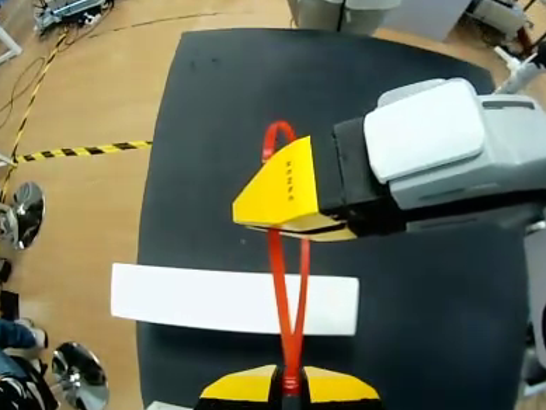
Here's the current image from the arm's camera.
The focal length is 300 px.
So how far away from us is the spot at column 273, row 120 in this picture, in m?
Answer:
0.465 metres.
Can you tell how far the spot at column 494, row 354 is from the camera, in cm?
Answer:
36.6 centimetres.
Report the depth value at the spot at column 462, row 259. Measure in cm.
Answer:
41.0 centimetres.
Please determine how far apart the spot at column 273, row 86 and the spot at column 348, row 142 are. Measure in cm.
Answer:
44.1 centimetres.
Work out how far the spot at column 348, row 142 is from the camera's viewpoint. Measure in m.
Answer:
0.083 metres.
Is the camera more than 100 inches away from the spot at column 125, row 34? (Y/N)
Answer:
N.
